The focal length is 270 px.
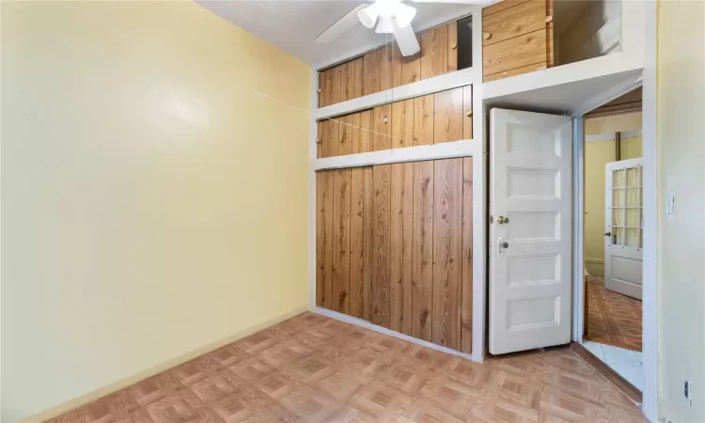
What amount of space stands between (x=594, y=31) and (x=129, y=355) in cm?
396

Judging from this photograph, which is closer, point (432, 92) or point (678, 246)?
point (678, 246)

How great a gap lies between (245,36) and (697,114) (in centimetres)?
295

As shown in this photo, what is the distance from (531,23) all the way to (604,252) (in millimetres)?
3561

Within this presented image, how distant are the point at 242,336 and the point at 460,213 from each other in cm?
214

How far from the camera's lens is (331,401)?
1.64m

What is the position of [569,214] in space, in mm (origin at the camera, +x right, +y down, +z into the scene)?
(1754, 27, 2205)

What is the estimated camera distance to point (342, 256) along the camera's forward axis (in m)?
2.83

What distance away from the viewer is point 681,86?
4.21 feet

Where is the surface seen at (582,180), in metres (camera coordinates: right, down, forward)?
(1.89, -0.25, 2.24)

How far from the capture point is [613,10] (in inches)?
70.0

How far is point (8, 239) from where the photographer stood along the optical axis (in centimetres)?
140

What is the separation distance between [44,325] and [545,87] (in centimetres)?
333

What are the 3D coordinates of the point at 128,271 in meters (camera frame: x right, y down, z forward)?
(-1.47, 0.39, 1.79)

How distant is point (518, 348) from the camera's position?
2.10 meters

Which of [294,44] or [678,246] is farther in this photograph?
[294,44]

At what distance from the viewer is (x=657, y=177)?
1.45m

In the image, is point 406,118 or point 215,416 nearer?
point 215,416

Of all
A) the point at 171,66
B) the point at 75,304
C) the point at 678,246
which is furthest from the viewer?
the point at 171,66

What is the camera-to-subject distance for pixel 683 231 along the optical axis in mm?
1258

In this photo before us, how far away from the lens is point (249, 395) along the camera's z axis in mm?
1693

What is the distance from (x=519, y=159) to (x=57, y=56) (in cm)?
303

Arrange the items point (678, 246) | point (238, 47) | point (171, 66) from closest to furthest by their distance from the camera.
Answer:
point (678, 246) → point (171, 66) → point (238, 47)
